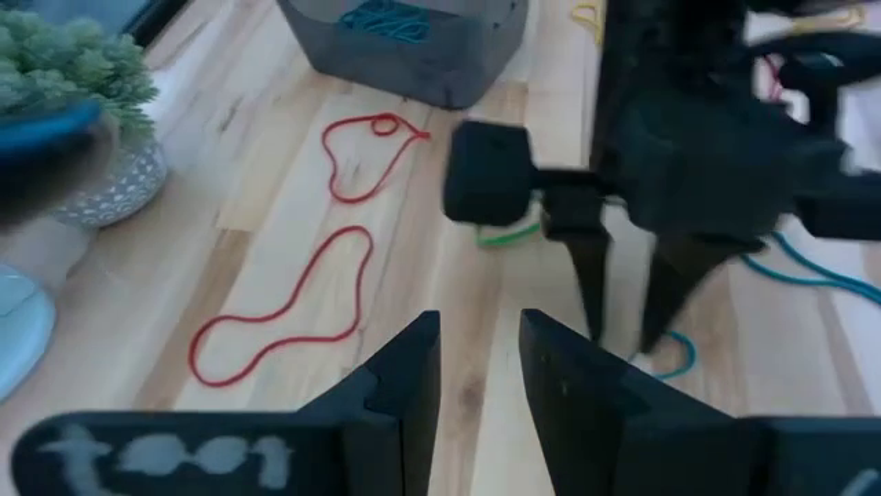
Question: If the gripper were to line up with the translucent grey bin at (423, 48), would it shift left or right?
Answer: left

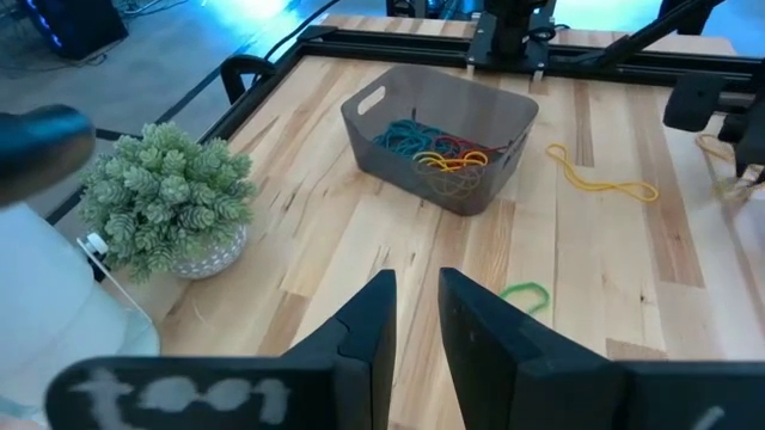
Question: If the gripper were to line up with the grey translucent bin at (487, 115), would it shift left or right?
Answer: right

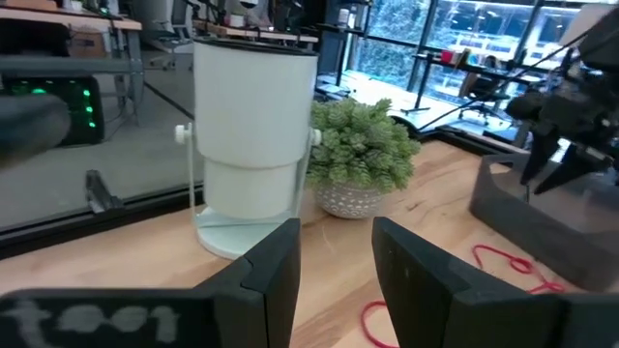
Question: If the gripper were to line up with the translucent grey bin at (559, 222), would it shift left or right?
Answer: right

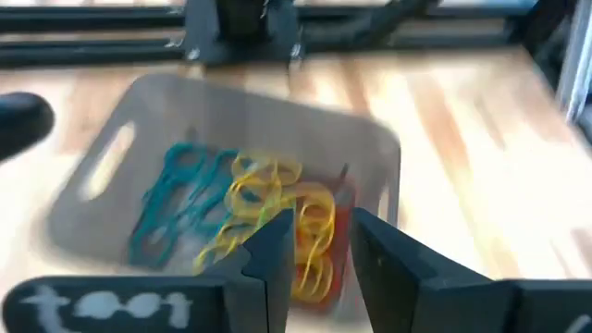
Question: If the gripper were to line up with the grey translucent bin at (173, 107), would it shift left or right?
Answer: left

